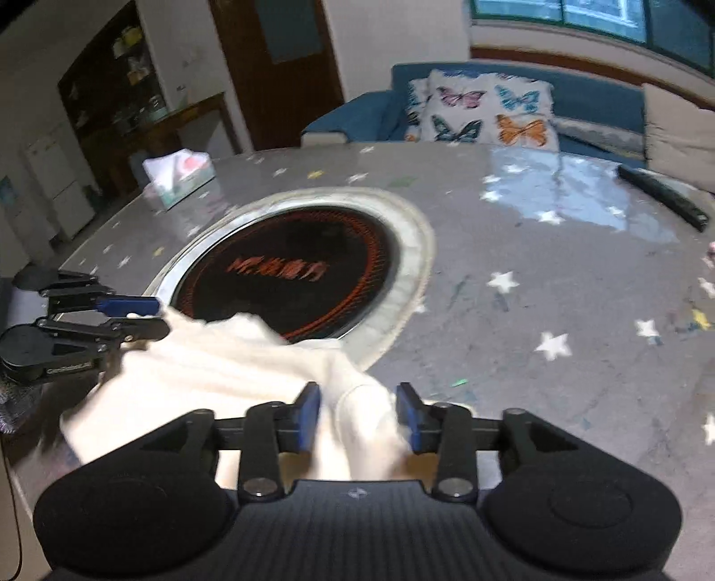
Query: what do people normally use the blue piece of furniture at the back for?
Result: sitting or lounging on
Query: How much further from the lens than the worktop at pixel (558, 294) is the butterfly cushion at pixel (486, 111)? A rough figure will do.
Result: 36in
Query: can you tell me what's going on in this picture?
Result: black robot grippers are handling a cream-coloured cloth on a grey table with white stars, with a blue sofa in the background.
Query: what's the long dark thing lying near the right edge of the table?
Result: it looks like a black remote control.
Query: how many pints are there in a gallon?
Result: there are 8 pints in a gallon.
